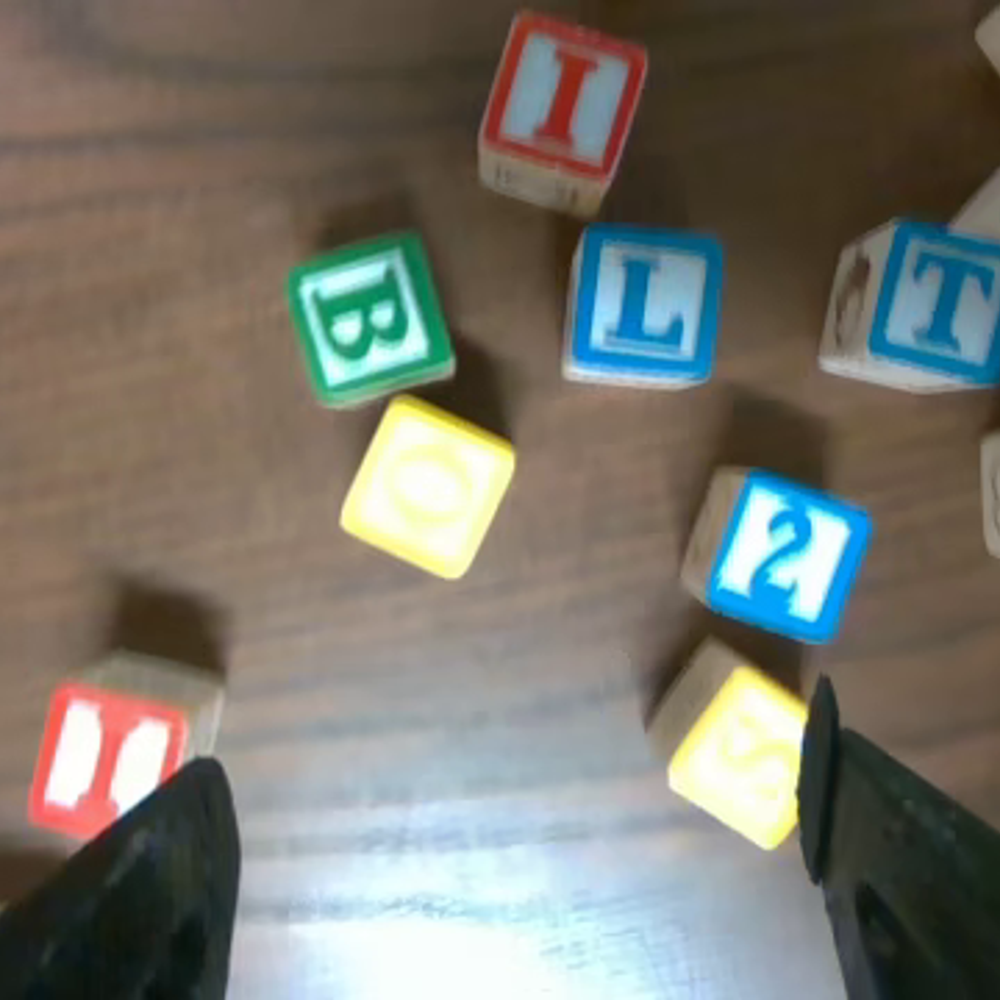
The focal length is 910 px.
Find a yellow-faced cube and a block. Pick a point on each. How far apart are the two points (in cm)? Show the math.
Yellow-faced cube: at (729, 723), depth ≈ 19.5 cm
Block: at (434, 476), depth ≈ 19.1 cm
Gap in the image plane ≈ 8.3 cm
Depth gap = 19.5 − 19.1 = 0.4 cm
Total distance = √(gap in the image plane² + depth gap²) = √(8.3² + 0.4²) = 8.3 cm
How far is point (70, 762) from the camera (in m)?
0.194
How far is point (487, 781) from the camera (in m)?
0.228
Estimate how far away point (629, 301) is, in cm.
19.1
